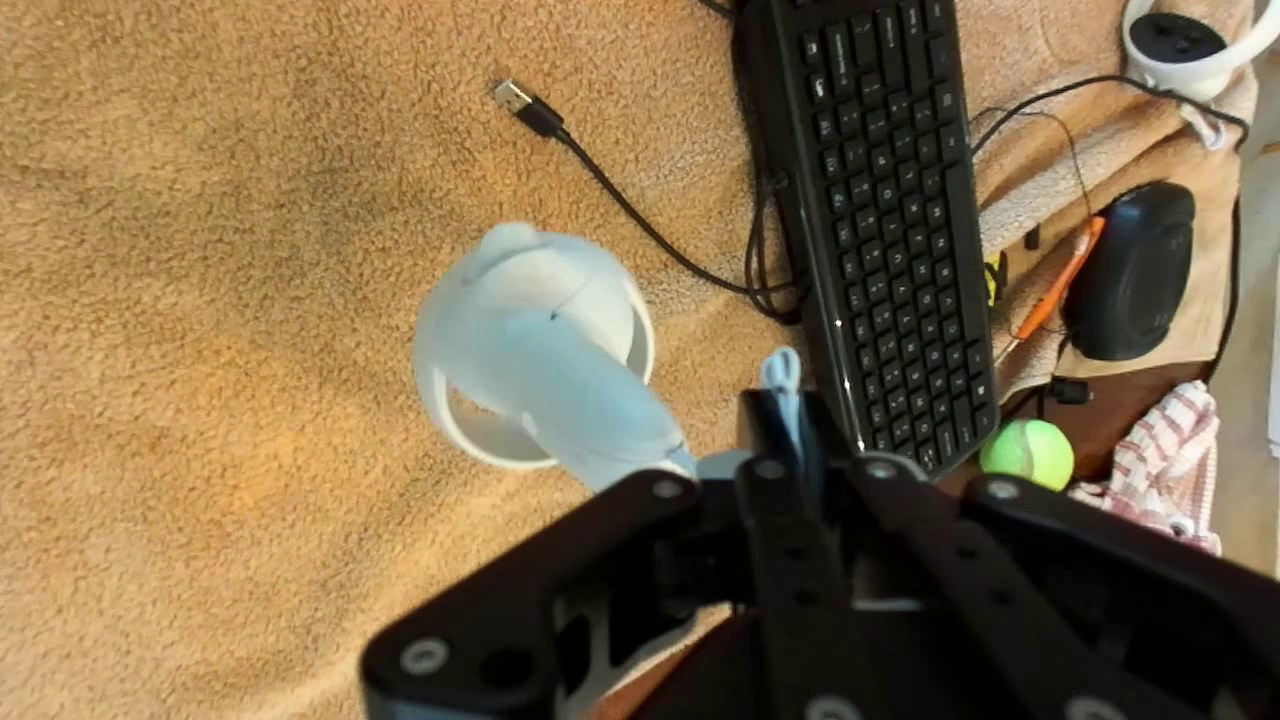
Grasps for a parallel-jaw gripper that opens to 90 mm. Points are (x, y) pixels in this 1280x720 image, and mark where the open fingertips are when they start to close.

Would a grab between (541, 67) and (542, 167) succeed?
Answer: No

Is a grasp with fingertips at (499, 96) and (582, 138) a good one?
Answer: No

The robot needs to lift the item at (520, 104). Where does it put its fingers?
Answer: [[507, 154], [567, 80]]

